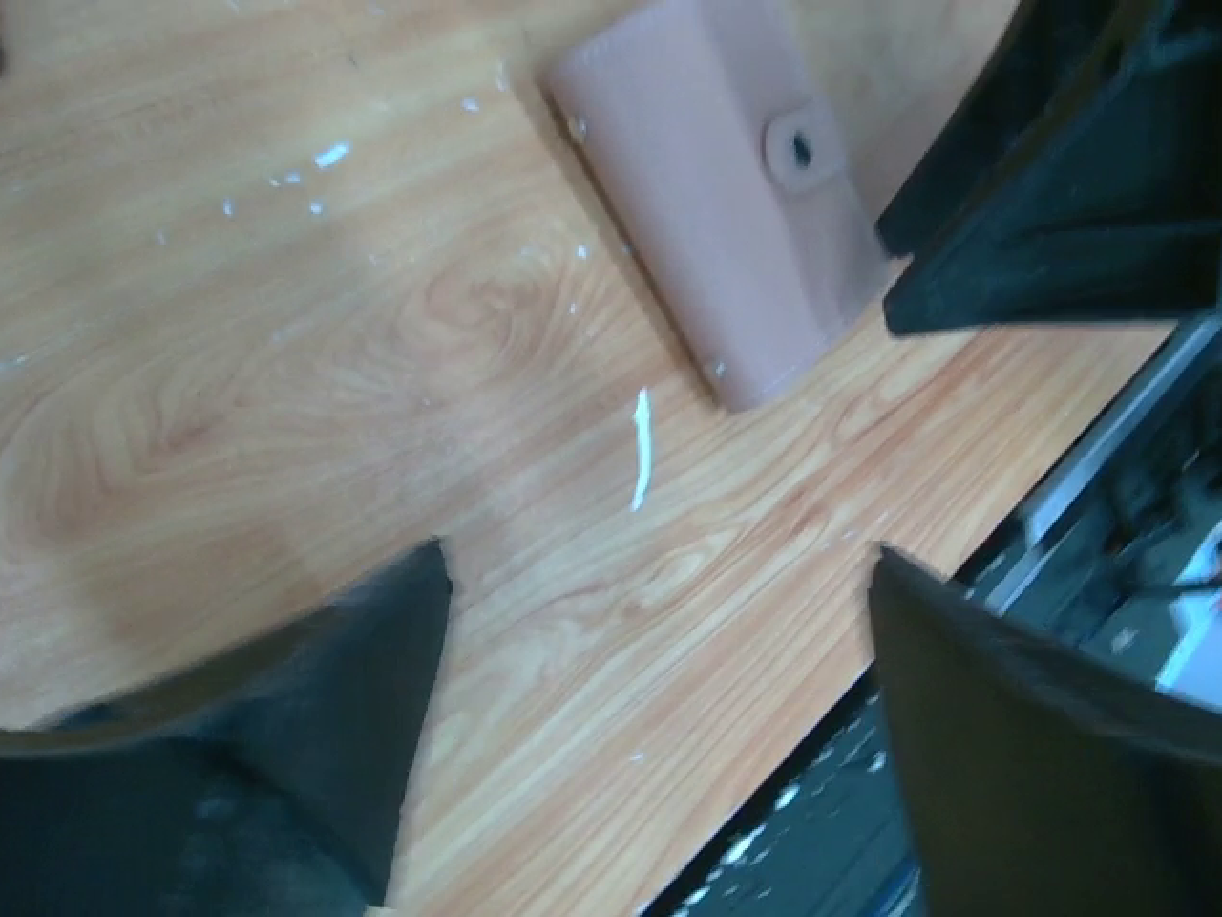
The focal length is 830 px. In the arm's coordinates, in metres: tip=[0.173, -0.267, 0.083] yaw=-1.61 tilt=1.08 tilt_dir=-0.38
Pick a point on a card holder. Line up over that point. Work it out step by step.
Card holder: pixel (694, 106)
Going straight down, the gripper lands at: (505, 555)
Gap right in the image ≈ 0.036 m
Gap up in the image ≈ 0.120 m
Image right, in the arm's axes = (cos(yaw), sin(yaw)) = (cos(-1.61), sin(-1.61)) = (-0.039, -0.999)
Image up, in the arm's axes = (-sin(yaw), cos(yaw)) = (0.999, -0.039)
Move = gap right * image right + gap up * image up = 0.036 * (-0.039, -0.999) + 0.120 * (0.999, -0.039) = (0.118, -0.041) m
New position = tip + move = (0.173, -0.267) + (0.118, -0.041) = (0.291, -0.308) m
Distance to move = sqrt(0.118^2 + (-0.041)^2) = 0.125 m
Already lined up (within 0.02 m)? 0.125 >= 0.02, so no
